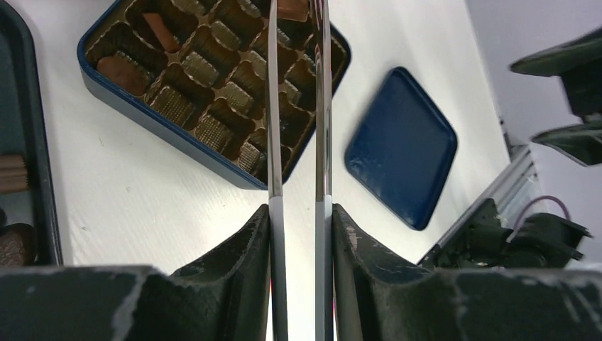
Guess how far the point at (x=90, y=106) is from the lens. 24.7 cm
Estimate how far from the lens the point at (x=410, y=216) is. 45.3 cm
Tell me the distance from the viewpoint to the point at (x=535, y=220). 44.5 cm
